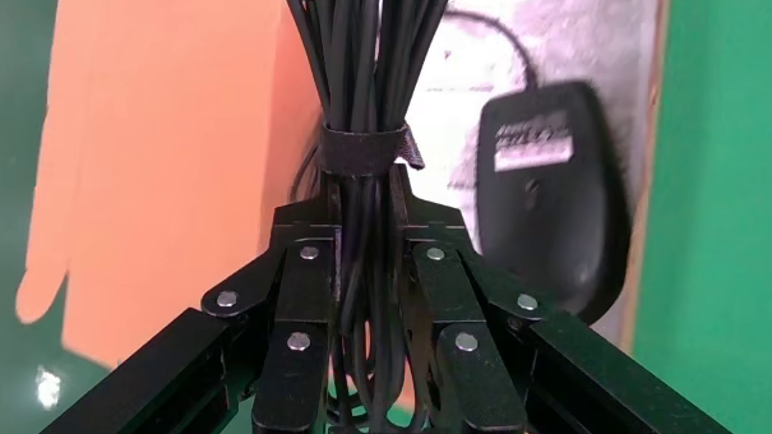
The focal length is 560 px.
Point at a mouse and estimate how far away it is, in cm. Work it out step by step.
Location: (551, 203)
Opposite edges: (477, 215), (625, 196)
Size in the image = √((625 - 477)² + (215 - 196)²) = 149 px
Physical size ≈ 6.2 cm
Depth = focal length · physical size / size in the image = 560 · 6.2 / 149 = 23.3 cm
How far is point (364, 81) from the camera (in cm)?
13.6
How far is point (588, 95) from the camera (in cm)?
23.5
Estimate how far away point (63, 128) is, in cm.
46.1
